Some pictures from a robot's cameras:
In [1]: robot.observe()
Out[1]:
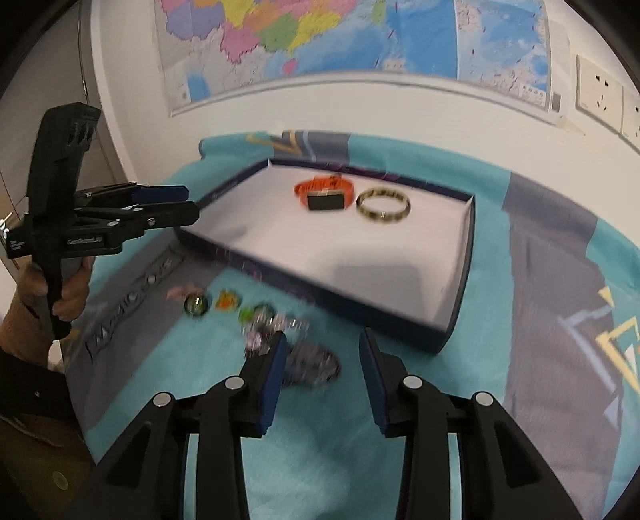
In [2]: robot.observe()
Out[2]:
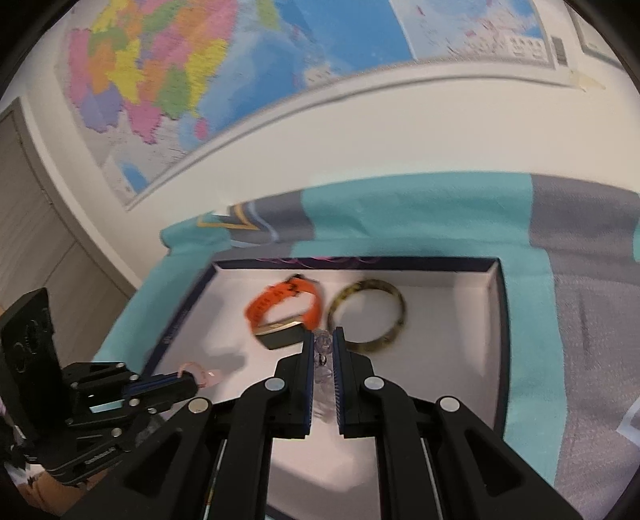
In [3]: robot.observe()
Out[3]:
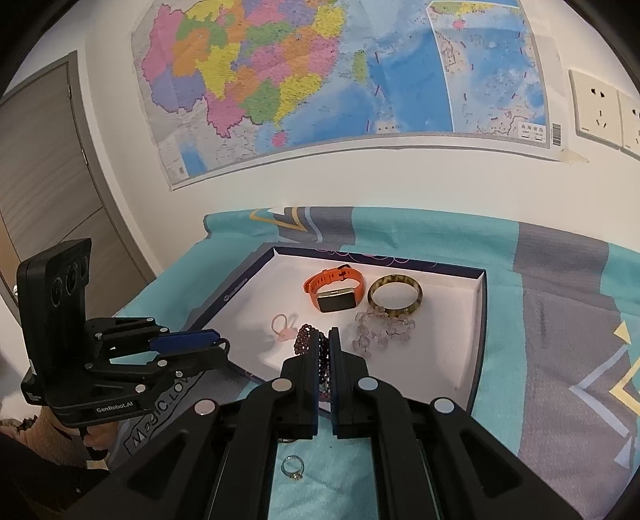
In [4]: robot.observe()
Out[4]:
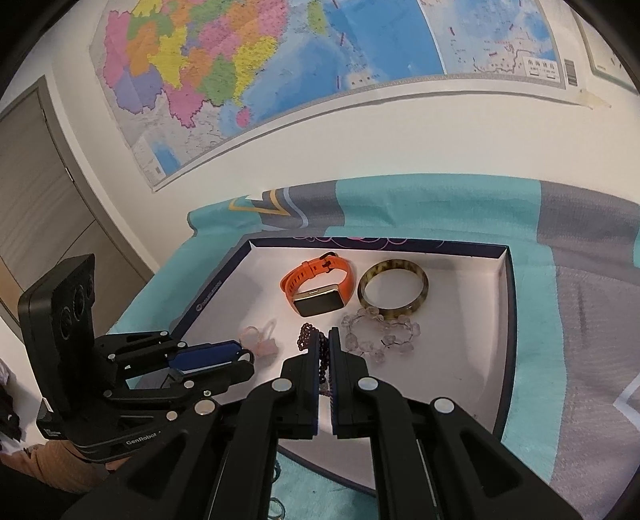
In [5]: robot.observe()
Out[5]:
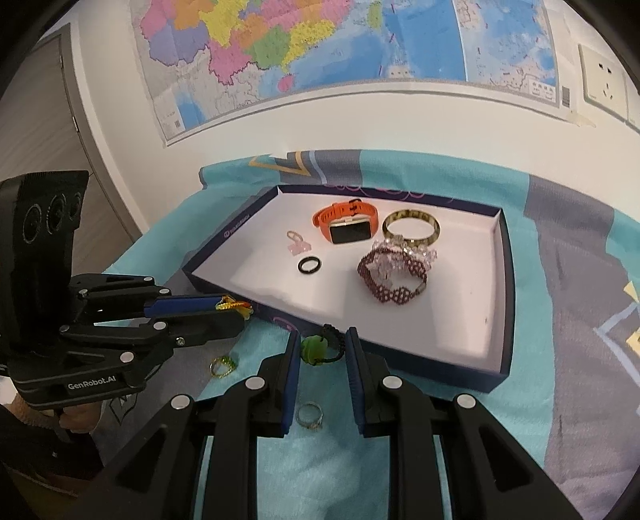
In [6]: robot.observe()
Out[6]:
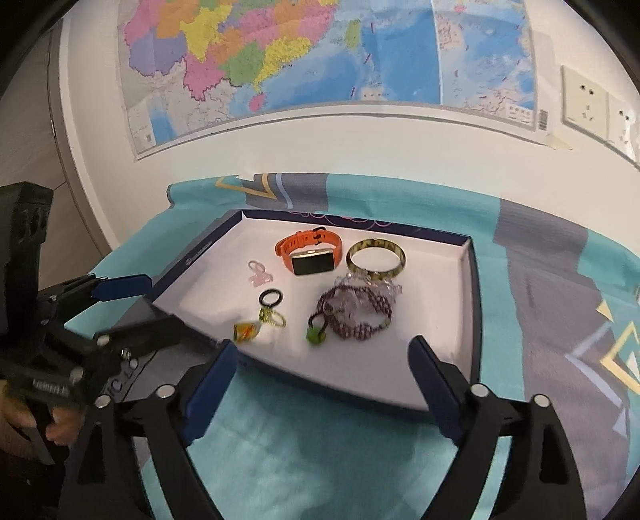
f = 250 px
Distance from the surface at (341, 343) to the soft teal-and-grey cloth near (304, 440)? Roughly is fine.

About 8 centimeters.

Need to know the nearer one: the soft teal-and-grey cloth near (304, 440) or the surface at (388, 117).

The soft teal-and-grey cloth near (304, 440).

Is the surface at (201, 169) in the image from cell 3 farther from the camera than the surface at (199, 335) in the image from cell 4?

Yes.

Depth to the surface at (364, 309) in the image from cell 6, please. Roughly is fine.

About 20 centimeters.

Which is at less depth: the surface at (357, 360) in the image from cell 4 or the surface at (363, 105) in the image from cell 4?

The surface at (357, 360) in the image from cell 4.

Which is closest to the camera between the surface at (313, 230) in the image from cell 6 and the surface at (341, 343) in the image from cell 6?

The surface at (341, 343) in the image from cell 6.

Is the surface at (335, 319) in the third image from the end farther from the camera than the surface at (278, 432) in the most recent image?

Yes.

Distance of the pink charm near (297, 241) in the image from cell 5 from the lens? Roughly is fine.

About 27 centimeters.

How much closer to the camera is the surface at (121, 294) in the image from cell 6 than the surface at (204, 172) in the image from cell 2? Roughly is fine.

17 centimeters.

